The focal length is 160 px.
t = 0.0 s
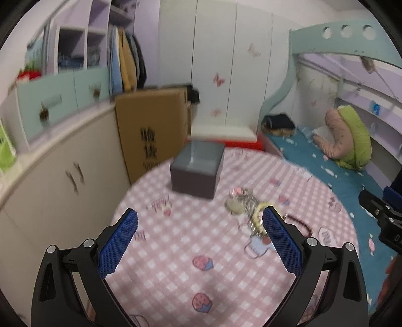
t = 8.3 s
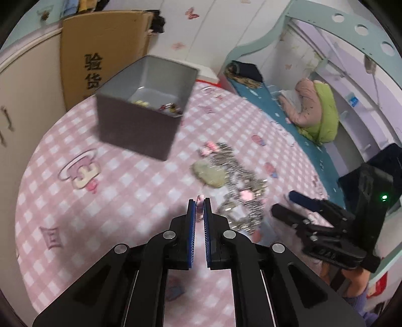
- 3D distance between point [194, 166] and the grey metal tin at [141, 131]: 76 mm
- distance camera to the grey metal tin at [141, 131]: 143 mm
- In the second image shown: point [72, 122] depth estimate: 155 mm
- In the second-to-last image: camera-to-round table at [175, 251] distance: 220 mm
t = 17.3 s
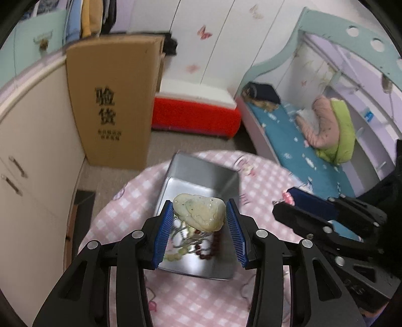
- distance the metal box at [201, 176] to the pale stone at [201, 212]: 118 mm
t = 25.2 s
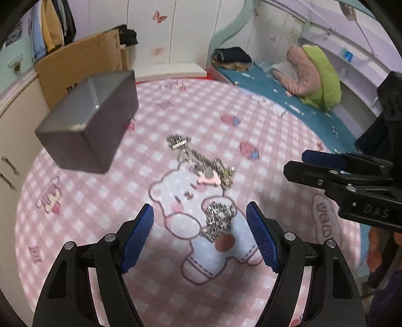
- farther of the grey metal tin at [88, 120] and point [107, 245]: the grey metal tin at [88, 120]
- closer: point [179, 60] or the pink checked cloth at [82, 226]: the pink checked cloth at [82, 226]
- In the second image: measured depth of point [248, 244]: 68 mm
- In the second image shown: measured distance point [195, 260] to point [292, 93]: 1708 mm
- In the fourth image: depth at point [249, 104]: 277 mm
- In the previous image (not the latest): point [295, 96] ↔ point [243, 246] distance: 1994 mm
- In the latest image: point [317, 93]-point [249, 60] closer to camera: point [317, 93]
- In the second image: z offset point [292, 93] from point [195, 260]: 1116 mm
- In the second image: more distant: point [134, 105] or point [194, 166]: point [194, 166]
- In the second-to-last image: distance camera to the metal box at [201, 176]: 234 mm
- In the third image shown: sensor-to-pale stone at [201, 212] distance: 118 mm
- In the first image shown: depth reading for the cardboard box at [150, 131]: 940 mm
